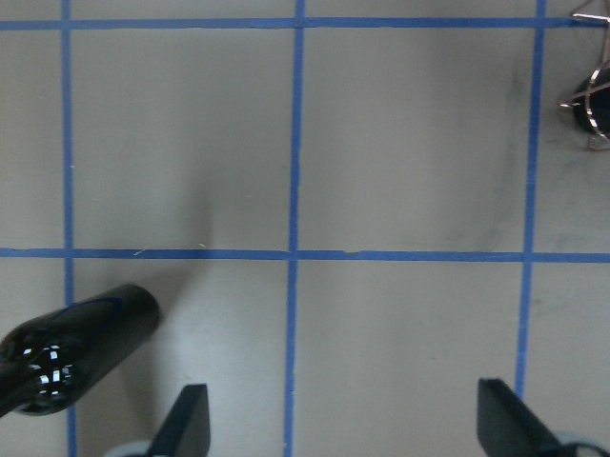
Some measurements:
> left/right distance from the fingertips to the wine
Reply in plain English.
It's 18.6 centimetres to the left.
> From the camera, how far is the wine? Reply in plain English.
31.3 centimetres, roughly.
